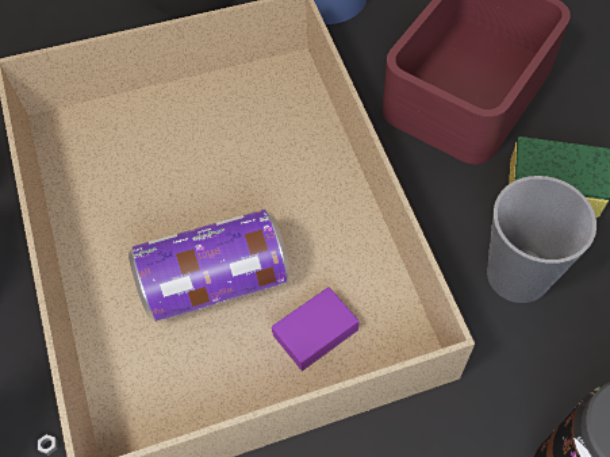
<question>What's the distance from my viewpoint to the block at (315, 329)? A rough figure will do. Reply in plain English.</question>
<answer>The range from the camera to the block at (315, 329) is 610 mm.</answer>
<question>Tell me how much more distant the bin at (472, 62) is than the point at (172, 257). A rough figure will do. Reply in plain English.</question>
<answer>The additional distance from the camera to the bin at (472, 62), beyond the point at (172, 257), is 191 mm.</answer>
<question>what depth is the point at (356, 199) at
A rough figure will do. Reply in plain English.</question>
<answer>The camera is separated from the point at (356, 199) by 703 mm.</answer>
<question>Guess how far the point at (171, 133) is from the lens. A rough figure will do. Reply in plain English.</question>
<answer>From the lens, the point at (171, 133) is about 750 mm away.</answer>
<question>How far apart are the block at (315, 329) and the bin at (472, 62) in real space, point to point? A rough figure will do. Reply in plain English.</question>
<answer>The actual distance between the block at (315, 329) and the bin at (472, 62) is close to 359 mm.</answer>
